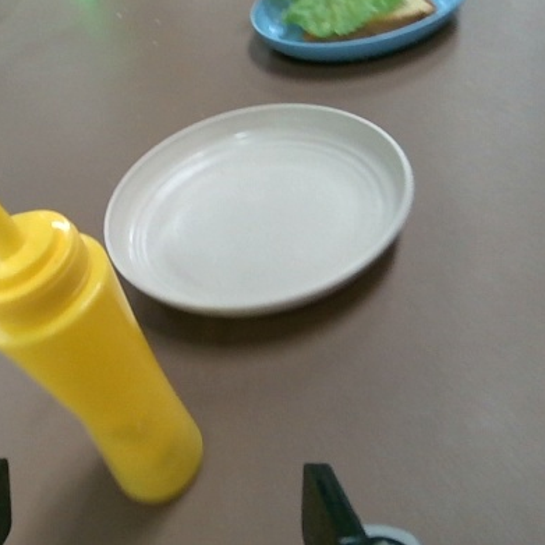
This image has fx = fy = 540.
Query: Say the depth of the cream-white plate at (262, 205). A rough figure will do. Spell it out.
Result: Three hundred seventy-one millimetres.
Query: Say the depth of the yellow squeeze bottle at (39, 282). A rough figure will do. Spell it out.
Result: One hundred fifty-four millimetres.
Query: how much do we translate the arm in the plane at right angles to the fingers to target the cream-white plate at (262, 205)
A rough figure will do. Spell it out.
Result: Right by fifty-nine millimetres, then up by eighty-seven millimetres.
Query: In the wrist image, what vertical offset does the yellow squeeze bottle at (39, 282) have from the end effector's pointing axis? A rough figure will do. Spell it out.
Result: Up by sixty millimetres.
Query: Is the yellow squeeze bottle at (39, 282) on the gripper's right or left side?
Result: Left.
